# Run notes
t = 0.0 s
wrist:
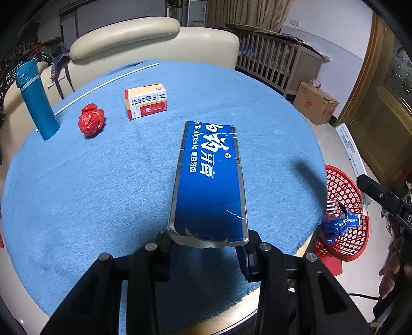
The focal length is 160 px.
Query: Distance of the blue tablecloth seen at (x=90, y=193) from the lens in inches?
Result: Its depth is about 7.0 in.
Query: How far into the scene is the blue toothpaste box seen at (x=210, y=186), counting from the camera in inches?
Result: About 3.4 in.
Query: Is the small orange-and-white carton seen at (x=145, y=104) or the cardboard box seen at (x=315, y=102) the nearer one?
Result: The small orange-and-white carton is closest.
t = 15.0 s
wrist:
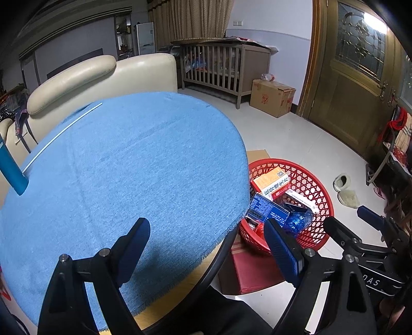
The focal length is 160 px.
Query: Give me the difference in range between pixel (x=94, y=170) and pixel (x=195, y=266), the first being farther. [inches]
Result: Looks like 4.2 in.
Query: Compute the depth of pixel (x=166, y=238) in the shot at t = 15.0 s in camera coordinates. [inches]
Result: Its depth is about 7.6 in.
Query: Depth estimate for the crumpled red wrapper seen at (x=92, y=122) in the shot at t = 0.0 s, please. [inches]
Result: Its depth is about 8.6 in.
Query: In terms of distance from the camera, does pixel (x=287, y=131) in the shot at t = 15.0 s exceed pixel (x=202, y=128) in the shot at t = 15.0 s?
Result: Yes.
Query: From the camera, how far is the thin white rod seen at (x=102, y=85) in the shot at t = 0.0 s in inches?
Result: 16.3 in or so.
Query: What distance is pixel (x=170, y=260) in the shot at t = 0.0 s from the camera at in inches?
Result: 2.8 in or so.
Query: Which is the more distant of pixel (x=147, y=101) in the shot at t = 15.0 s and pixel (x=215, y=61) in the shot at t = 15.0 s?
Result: The more distant is pixel (x=215, y=61) in the shot at t = 15.0 s.
